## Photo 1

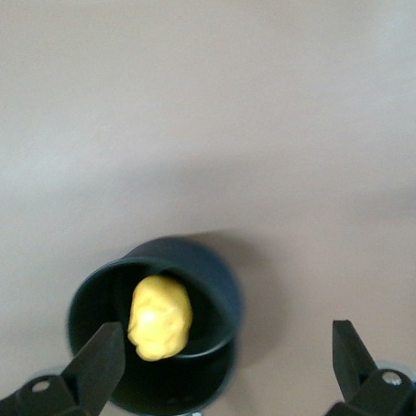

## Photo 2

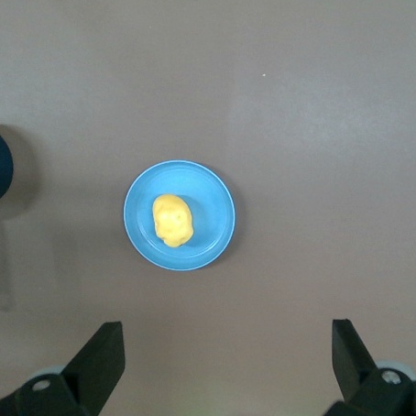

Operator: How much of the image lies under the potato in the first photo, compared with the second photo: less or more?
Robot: less
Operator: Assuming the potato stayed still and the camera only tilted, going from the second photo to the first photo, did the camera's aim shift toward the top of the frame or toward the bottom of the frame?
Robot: toward the top of the frame
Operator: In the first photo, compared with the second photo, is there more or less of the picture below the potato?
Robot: less
